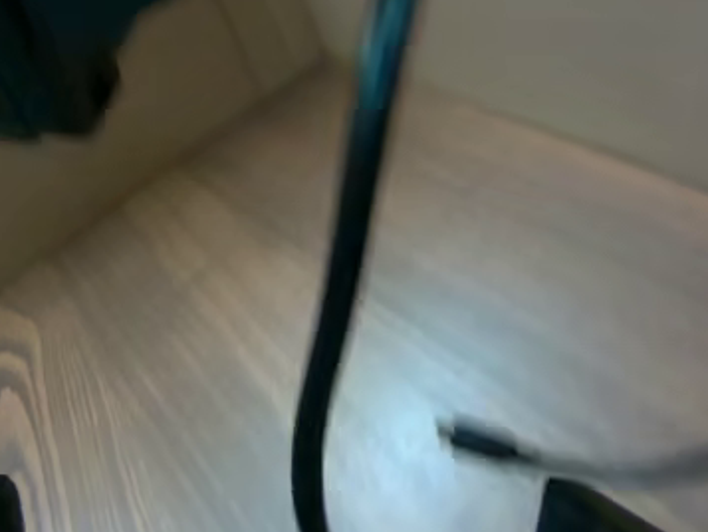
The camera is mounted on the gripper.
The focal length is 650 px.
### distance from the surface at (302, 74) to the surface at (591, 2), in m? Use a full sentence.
The actual distance between the surface at (302, 74) and the surface at (591, 2) is close to 0.508 m.

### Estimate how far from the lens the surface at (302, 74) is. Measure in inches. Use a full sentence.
The estimated depth of the surface at (302, 74) from the camera is 37.5 in.

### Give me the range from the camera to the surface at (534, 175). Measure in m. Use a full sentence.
From the lens, the surface at (534, 175) is about 0.630 m away.

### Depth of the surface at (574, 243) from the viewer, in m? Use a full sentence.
The camera is separated from the surface at (574, 243) by 0.557 m.

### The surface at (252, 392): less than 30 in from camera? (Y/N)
Y

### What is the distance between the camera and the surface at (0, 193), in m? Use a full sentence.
The distance between the lens and the surface at (0, 193) is 0.794 m.

